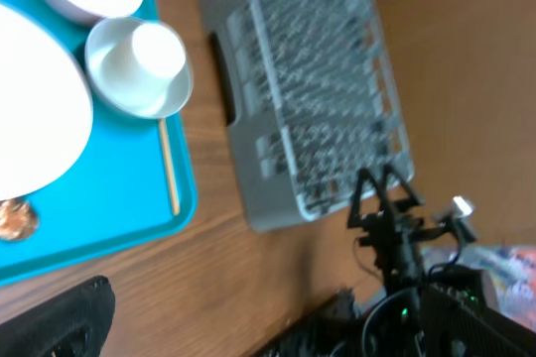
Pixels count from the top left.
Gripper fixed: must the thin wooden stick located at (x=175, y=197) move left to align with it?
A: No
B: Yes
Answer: A
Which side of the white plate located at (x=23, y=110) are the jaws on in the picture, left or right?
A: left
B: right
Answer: B
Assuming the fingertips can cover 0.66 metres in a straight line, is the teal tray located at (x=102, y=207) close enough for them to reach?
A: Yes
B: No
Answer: A
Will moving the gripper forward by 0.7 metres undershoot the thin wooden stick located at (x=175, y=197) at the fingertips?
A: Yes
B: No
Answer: B
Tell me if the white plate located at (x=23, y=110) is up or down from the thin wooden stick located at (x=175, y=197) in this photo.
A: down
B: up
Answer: B
